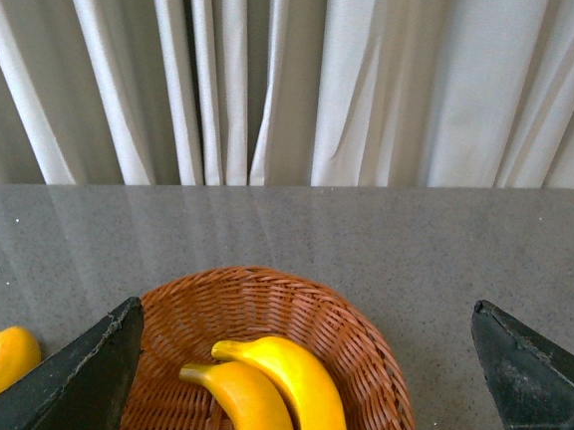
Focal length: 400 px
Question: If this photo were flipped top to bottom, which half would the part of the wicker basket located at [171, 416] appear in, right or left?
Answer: Left

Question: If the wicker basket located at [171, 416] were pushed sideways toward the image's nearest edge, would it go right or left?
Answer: Left

